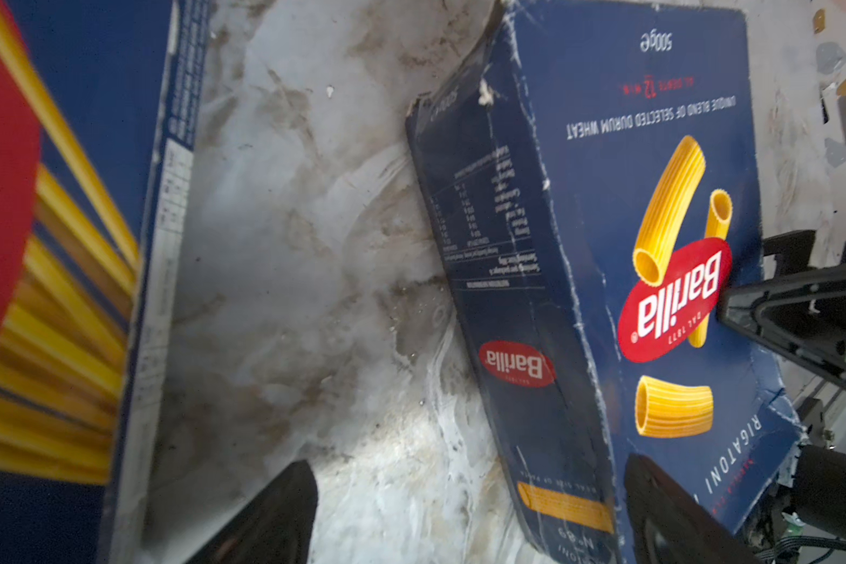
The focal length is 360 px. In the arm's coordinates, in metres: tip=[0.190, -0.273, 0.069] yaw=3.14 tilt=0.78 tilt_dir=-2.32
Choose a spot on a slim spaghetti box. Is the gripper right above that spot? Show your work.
Slim spaghetti box: pixel (85, 14)
Spot straight below the gripper: (393, 419)
Offset right in the picture ≈ -0.081 m
Offset up in the picture ≈ 0.099 m
Picture right, in the arm's axes = (cos(yaw), sin(yaw)) = (cos(3.14), sin(3.14)) = (-1.000, 0.002)
Picture up, in the arm's axes = (-sin(yaw), cos(yaw)) = (-0.002, -1.000)
Move = offset right * picture right + offset up * picture up = -0.081 * (-1.000, 0.002) + 0.099 * (-0.002, -1.000) = (0.081, -0.099) m
Goal = tip + move = (0.190, -0.273) + (0.081, -0.099) = (0.271, -0.372) m
Distance to move = sqrt(0.081^2 + (-0.099)^2) = 0.128 m
Lined up (within 0.02 m)? 0.128 >= 0.02, so no
